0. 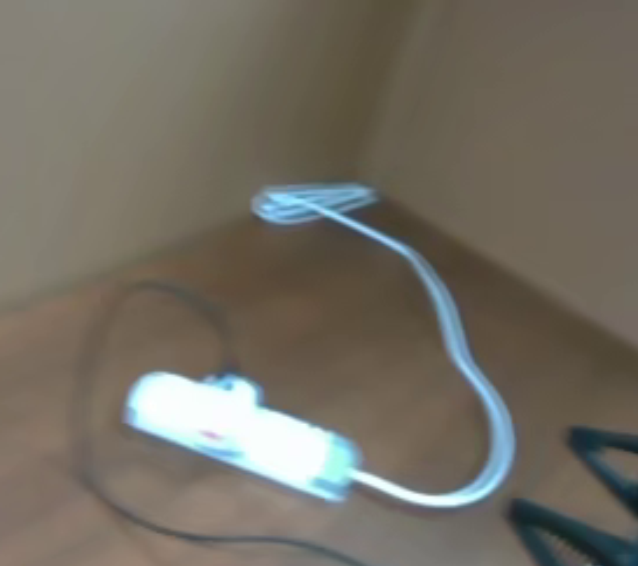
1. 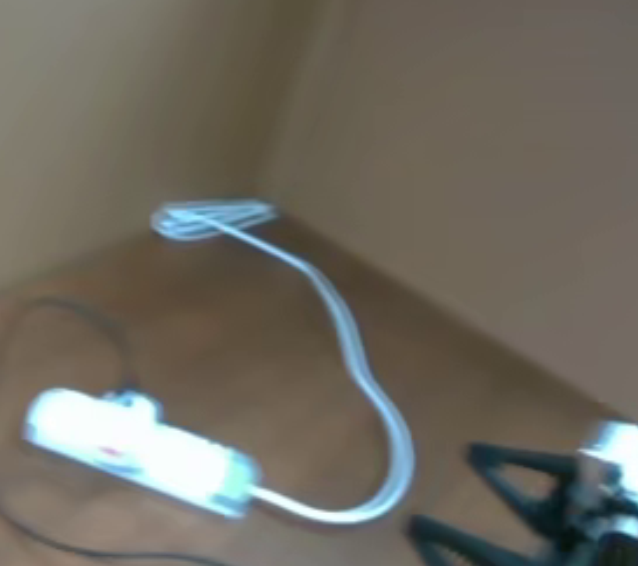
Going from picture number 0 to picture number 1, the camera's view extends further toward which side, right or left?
right
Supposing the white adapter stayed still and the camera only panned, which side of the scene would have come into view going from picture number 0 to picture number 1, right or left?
right
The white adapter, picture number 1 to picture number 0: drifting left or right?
right
